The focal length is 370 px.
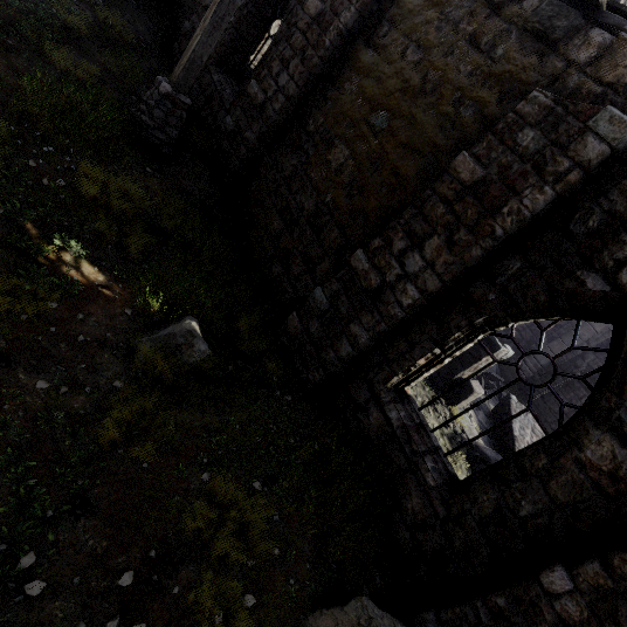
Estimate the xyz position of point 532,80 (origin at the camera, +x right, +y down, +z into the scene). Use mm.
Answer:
(2954, -3119, 4887)

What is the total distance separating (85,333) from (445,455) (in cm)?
504

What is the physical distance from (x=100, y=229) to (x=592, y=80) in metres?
6.93

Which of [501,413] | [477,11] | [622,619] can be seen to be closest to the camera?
[622,619]

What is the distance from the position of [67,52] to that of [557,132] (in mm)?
9370

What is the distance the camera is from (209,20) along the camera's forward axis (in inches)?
268

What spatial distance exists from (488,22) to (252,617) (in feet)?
26.5

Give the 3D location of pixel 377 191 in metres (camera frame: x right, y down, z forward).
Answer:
(1.10, -2.05, 6.28)

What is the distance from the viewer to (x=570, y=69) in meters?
4.60

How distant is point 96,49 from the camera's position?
9026 millimetres

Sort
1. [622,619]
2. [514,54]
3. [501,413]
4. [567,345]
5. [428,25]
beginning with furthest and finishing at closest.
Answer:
1. [567,345]
2. [501,413]
3. [428,25]
4. [514,54]
5. [622,619]

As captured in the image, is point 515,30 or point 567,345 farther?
point 567,345

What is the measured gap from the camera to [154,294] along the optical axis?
6051 millimetres

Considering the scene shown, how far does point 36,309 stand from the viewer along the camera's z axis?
4.59m

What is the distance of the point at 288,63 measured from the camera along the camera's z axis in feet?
25.8

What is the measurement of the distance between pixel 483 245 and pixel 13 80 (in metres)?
7.97

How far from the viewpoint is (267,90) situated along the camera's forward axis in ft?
26.9

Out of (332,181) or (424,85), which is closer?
(424,85)

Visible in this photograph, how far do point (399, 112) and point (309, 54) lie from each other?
2628mm

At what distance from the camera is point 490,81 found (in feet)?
17.4

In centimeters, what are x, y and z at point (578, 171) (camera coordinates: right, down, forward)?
(302, -161, 409)

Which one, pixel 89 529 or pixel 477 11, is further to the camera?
pixel 477 11

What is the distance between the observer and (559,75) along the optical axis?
4674mm
